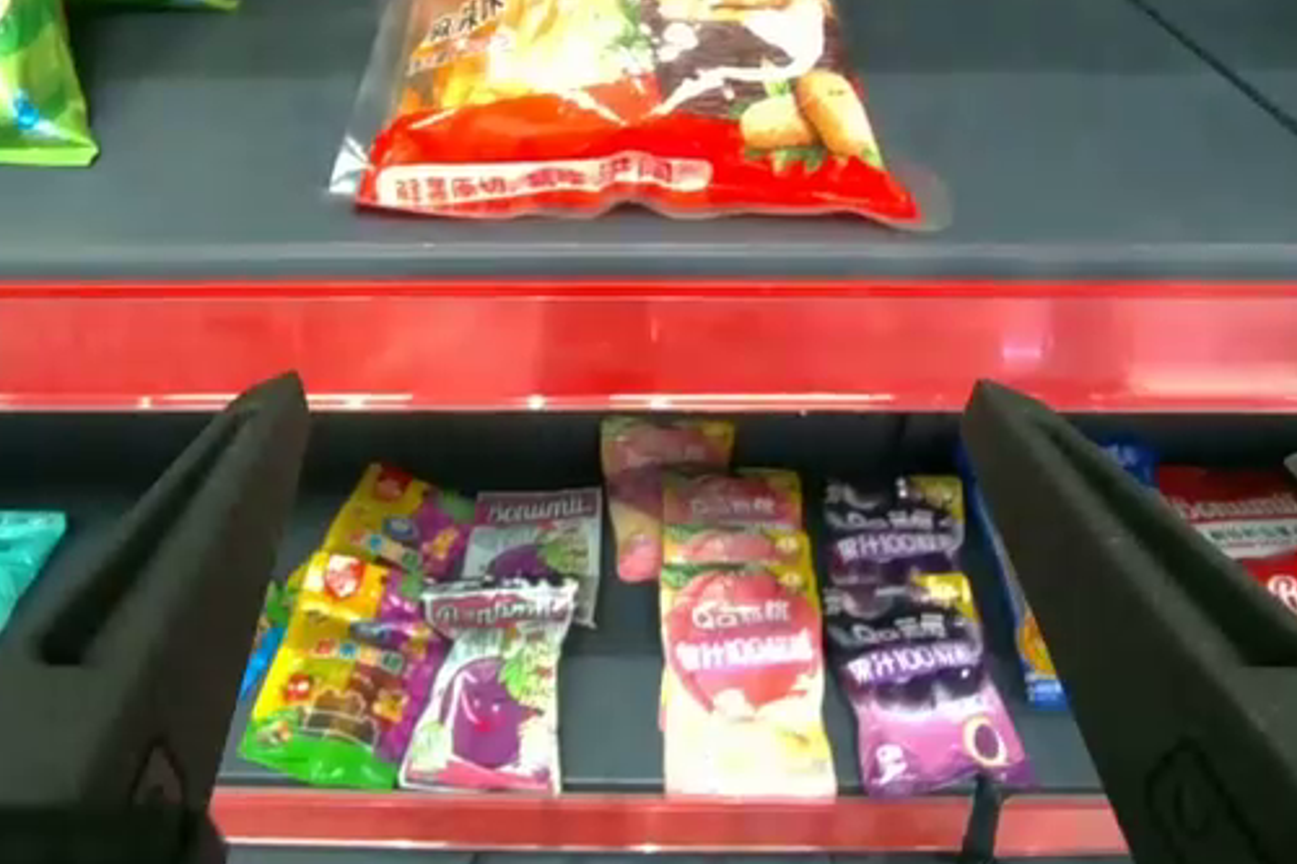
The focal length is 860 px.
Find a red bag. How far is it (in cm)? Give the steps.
Location: (631, 81)
Endpoints: (384, 85), (861, 95)
Apparent size = √((861 − 384)² + (95 − 85)²) = 477 px
Real size ≈ 15.2 cm
Depth = focal length × real size / apparent size = 860 × 15.2 / 477 = 27.4 cm
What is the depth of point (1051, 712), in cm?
58.5
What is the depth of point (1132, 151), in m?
0.304
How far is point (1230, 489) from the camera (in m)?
0.710
